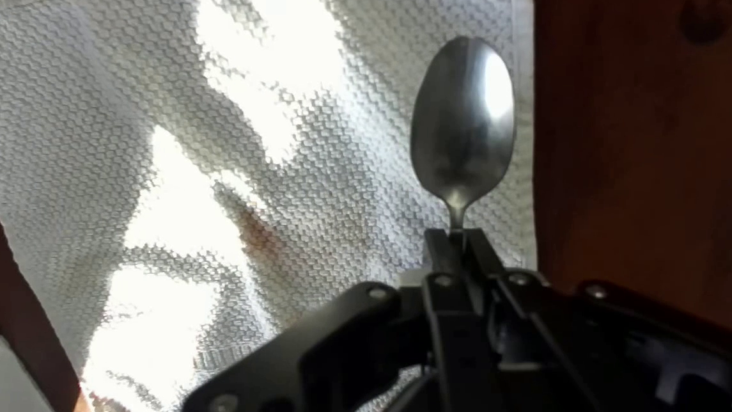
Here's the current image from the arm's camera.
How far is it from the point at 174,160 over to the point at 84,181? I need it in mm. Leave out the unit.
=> 57
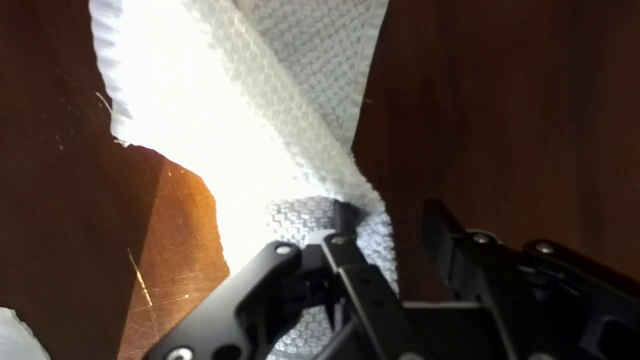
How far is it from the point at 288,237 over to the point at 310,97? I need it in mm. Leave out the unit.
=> 61
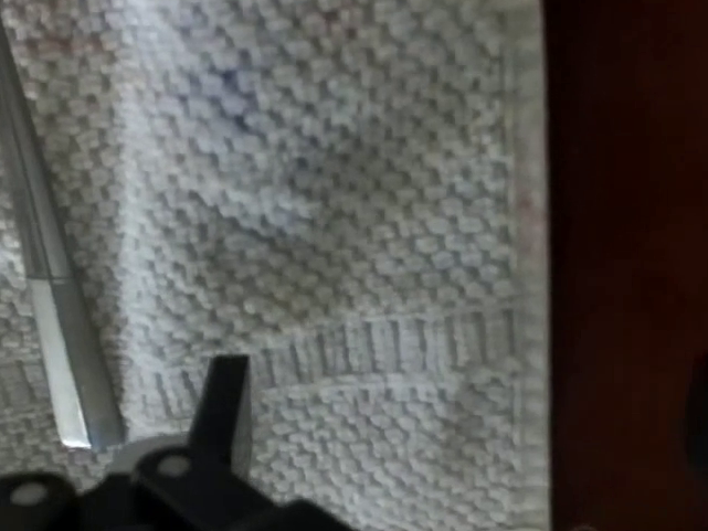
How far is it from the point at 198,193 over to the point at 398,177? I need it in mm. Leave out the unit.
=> 40
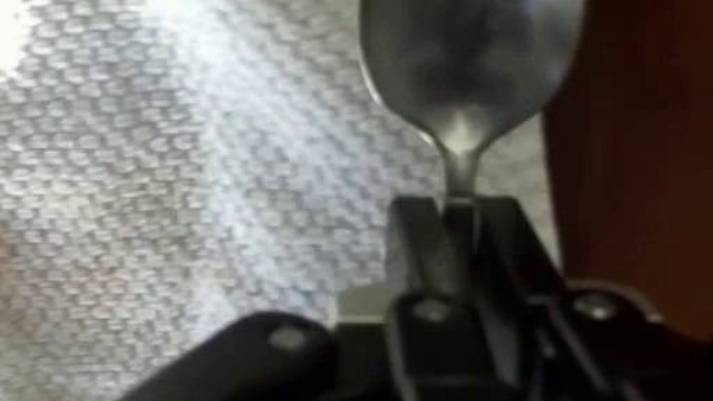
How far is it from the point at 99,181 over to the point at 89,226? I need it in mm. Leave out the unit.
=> 14
